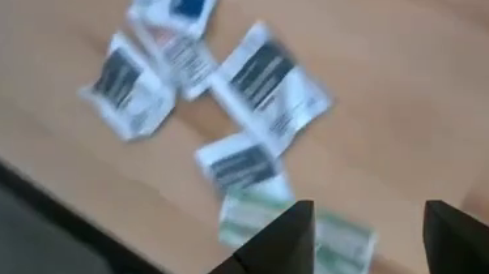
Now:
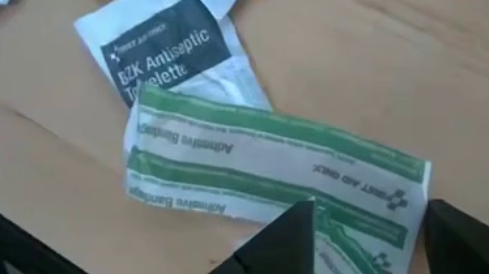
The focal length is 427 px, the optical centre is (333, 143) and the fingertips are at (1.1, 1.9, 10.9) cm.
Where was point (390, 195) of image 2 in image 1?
[355, 248]
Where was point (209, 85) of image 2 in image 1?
[266, 188]
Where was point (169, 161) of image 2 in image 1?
[243, 225]
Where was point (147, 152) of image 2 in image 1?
[232, 220]
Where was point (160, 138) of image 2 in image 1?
[241, 214]
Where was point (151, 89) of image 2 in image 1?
[236, 189]
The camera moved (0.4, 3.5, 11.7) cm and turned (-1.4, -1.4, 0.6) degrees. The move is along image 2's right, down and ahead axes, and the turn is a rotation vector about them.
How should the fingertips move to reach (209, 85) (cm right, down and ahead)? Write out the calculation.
In image 1: (266, 188)
Lens distortion: small
Without the rotation = (266, 188) rotated by (1.4, 1.4, -0.6) degrees = (277, 178)
Disparity in y = 178 - 85 = 93 px
Pixels from centre = 178 - 143 = 35 px
Depth = (focal length * move down - pixels from centre * move ahead) / disparity = (427 * 3.5 - 35 * 11.7) / 93 = (1494.5 - 409.5) / 93 = 1085 / 93 = 11.7 cm
Right of the camera = (x - centre x) * depth / focal length = (209 - 333) * 11.7 / 427 = -3.4 cm
Down from the camera = (y - centre y) * depth / focal length = (85 - 143) * 11.7 / 427 = -1.6 cm
Offset = (right, down, depth) - fingertips = (-3.4, -1.6, 11.7) - (1.1, 1.9, 10.9) = (-4.5, -3.5, 0.8) cm
Is that point where the fingertips would close? no
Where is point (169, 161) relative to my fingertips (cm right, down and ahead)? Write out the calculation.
In image 1: (243, 225)
Lens distortion: small
Without the rotation = (243, 225) rotated by (1.4, 1.4, -0.6) degrees = (255, 215)
Disparity in x = 255 - 169 = 86 px
Pixels from centre = 255 - 333 = -78 px
Depth = (focal length * move right - pixels from centre * move ahead) / disparity = (427 * 0.4 - (-78) * 11.7) / 86 = (170.8 - (-912.6)) / 86 = 1083.4 / 86 = 12.6 cm
Right of the camera = (x - centre x) * depth / focal length = (169 - 333) * 12.6 / 427 = -4.8 cm
Down from the camera = (y - centre y) * depth / focal length = (161 - 143) * 12.6 / 427 = 0.5 cm
Offset = (right, down, depth) - fingertips = (-4.8, 0.5, 12.6) - (1.1, 1.9, 10.9) = (-5.9, -1.4, 1.7) cm
Is that point where the fingertips would close? no
